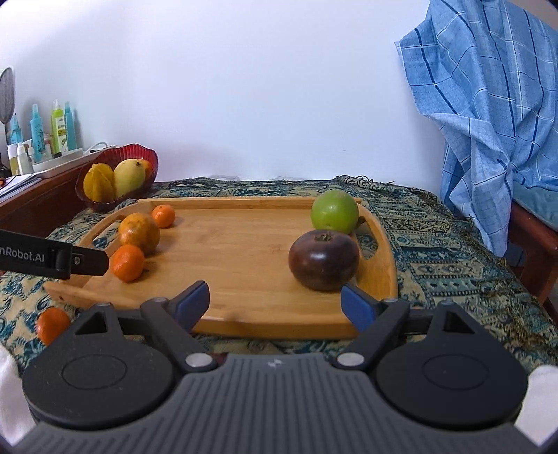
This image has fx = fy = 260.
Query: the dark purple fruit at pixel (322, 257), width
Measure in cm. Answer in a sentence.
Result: The physical width of the dark purple fruit at pixel (322, 257) comes out to 6.3 cm.
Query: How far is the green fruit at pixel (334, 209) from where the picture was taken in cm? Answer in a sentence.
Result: The green fruit at pixel (334, 209) appears at a camera distance of 29.1 cm.
